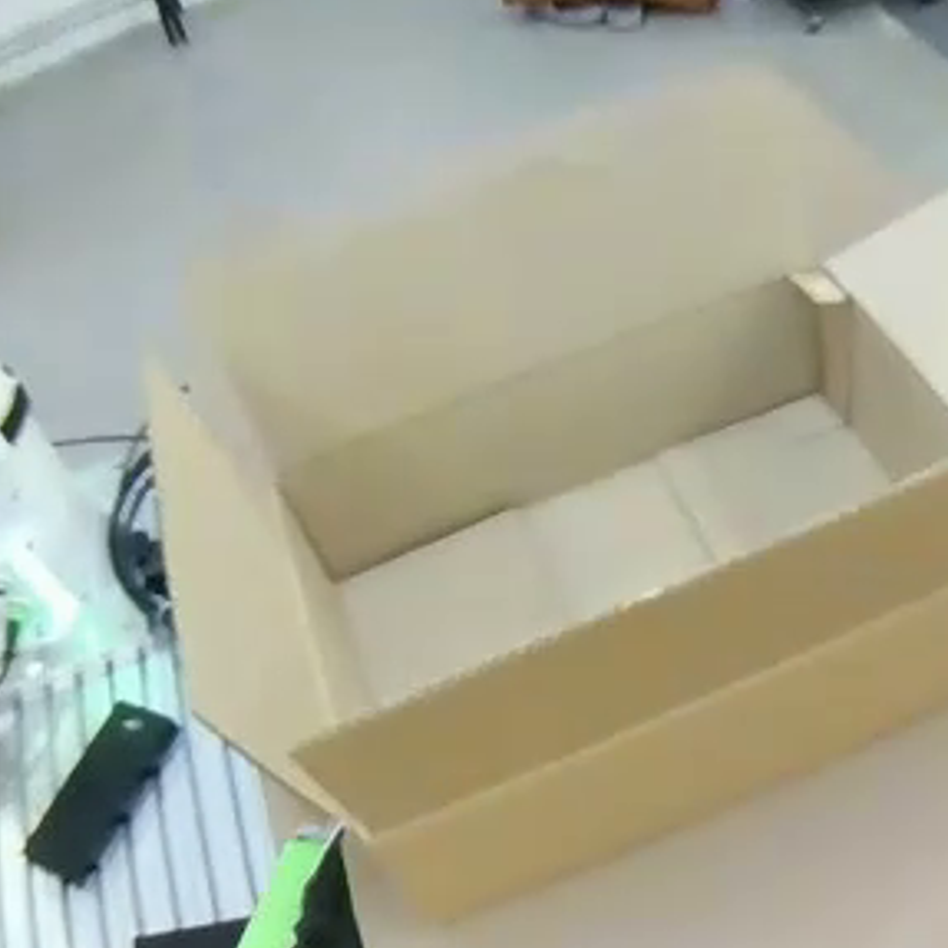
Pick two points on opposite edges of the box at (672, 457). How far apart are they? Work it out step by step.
Physical size ~ 37.4 cm
Endpoints: (546, 136), (795, 769)
Size in pixels = sqrt((795 - 546)**2 + (769 - 136)**2) = 680 px
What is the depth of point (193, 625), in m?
0.463
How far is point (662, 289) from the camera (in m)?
0.689
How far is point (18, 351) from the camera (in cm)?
253.3
